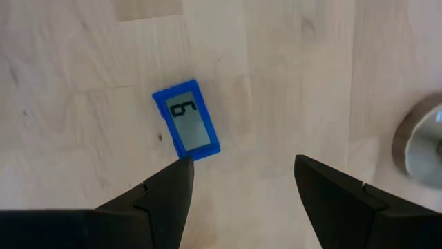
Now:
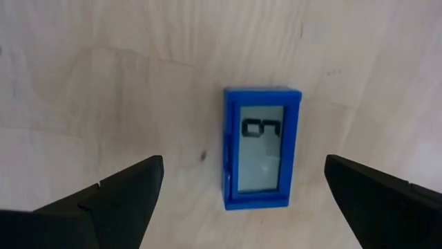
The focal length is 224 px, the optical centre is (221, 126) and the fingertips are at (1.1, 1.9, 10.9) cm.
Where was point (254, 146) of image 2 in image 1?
[184, 120]
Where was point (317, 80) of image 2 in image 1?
[213, 65]
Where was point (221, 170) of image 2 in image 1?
[173, 142]
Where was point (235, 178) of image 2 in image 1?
[180, 143]
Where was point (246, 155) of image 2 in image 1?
[182, 128]
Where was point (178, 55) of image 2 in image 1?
[120, 81]
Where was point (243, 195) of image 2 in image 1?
[190, 152]
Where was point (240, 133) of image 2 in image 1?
[172, 116]
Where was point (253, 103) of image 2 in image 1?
[170, 96]
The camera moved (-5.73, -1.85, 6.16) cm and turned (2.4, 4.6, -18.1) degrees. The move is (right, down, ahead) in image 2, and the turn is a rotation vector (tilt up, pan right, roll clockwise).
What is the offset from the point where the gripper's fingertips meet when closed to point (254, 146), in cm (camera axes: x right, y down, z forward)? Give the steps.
Same point in image 1: (184, 120)
Lens distortion: small
Without the rotation = (184, 120) rotated by (-2.4, -4.6, 18.1) degrees = (168, 115)
Disparity in x = 168 − 254 = -86 px
Pixels from centre = 168 − 221 = -53 px
Depth = (focal length × move right − pixels from centre × move ahead) / disparity = (224 × (-5.73) − (-53) × 6.16) / (-86) = (-1283.52 − (-326.48)) / (-86) = -957.04 / (-86) = 11.1 cm
Right of the camera = (x − centre x) × depth / focal length = (254 − 221) × 11.1 / 224 = 1.6 cm
Down from the camera = (y − centre y) × depth / focal length = (146 − 126) × 11.1 / 224 = 1.0 cm
Offset = (right, down, depth) − fingertips = (1.6, 1.0, 11.1) − (1.1, 1.9, 10.9) = (0.5, -0.9, 0.2) cm
Would closing now pinch that exact spot? yes
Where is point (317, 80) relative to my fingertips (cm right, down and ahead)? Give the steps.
Same point in image 1: (213, 65)
Lens distortion: small
Without the rotation = (213, 65) rotated by (-2.4, -4.6, 18.1) degrees = (213, 72)
Disparity in x = 213 − 317 = -104 px
Pixels from centre = 213 − 221 = -8 px
Depth = (focal length × move right − pixels from centre × move ahead) / disparity = (224 × (-5.73) − (-8) × 6.16) / (-104) = (-1283.52 − (-49.28)) / (-104) = -1234.24 / (-104) = 11.9 cm
Right of the camera = (x − centre x) × depth / focal length = (317 − 221) × 11.9 / 224 = 5.1 cm
Down from the camera = (y − centre y) × depth / focal length = (80 − 126) × 11.9 / 224 = -2.4 cm
Offset = (right, down, depth) − fingertips = (5.1, -2.4, 11.9) − (1.1, 1.9, 10.9) = (4.0, -4.3, 1.0) cm
Would closing now pinch that exact spot? no
